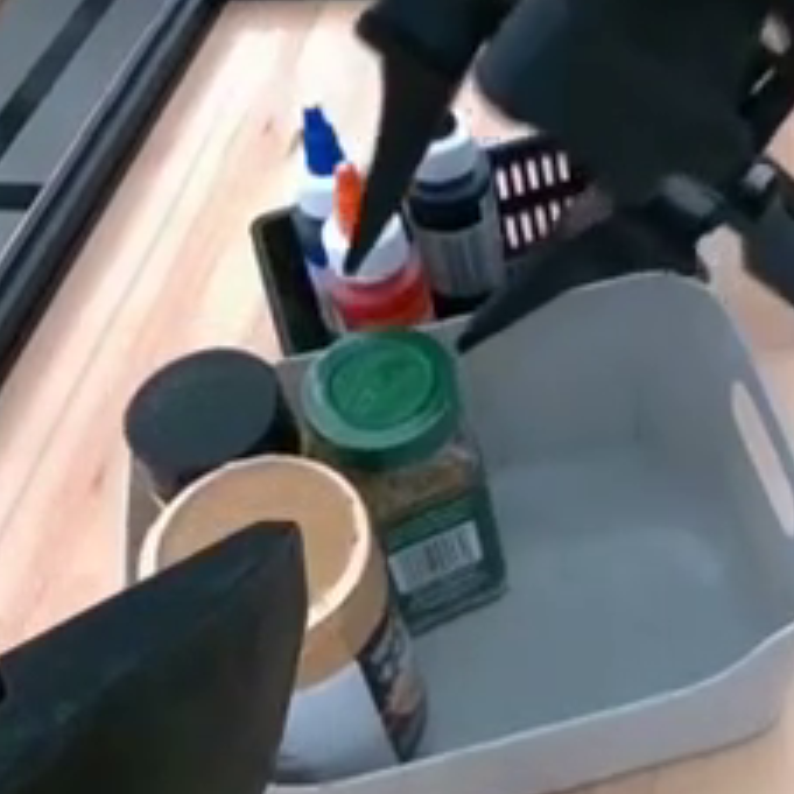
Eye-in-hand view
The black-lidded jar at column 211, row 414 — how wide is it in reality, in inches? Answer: around 1.7 inches
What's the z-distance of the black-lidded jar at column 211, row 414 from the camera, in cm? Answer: around 30.7 centimetres
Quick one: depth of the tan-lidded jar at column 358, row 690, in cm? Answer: around 29.9 centimetres
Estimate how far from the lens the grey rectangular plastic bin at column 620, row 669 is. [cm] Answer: around 37.2 centimetres
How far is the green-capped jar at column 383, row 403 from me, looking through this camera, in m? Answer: around 0.315 metres
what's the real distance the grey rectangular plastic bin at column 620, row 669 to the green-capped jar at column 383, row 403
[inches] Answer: around 5.0 inches
